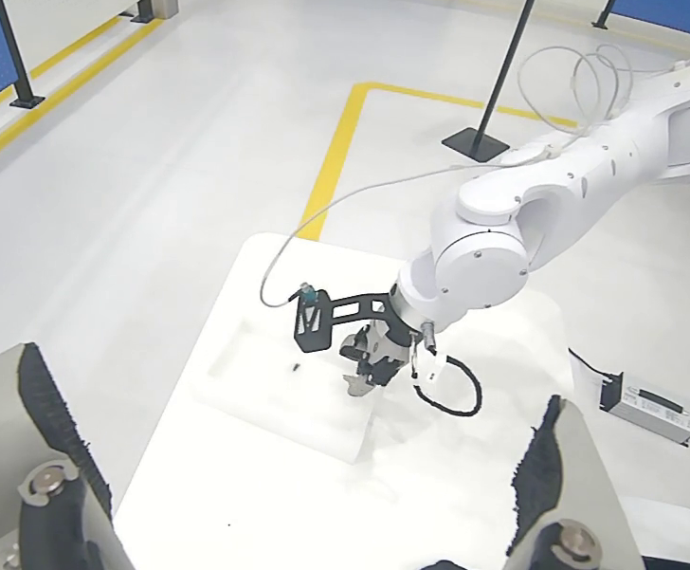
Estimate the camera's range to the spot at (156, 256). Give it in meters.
1.72 m.
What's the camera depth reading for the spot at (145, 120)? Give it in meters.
2.47 m.
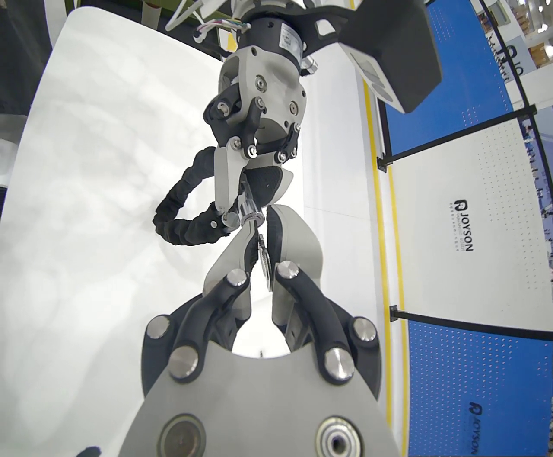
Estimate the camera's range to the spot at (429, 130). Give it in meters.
1.84 m.
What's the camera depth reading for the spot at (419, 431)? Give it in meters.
1.58 m.
